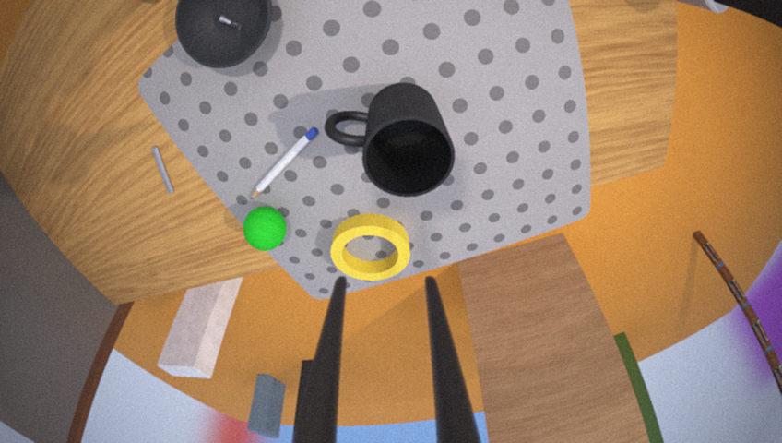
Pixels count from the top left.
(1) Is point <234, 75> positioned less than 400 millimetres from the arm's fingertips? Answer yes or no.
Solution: yes
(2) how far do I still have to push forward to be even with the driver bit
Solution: approx. 239 millimetres
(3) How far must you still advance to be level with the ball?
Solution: approx. 198 millimetres
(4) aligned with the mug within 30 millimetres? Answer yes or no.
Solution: no
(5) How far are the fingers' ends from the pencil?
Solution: approx. 275 millimetres
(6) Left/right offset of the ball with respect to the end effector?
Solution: 145 millimetres to the left
